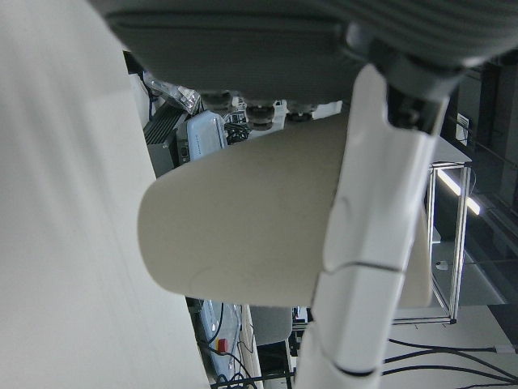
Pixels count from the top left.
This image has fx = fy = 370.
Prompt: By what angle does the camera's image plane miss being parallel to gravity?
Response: Around 9 degrees.

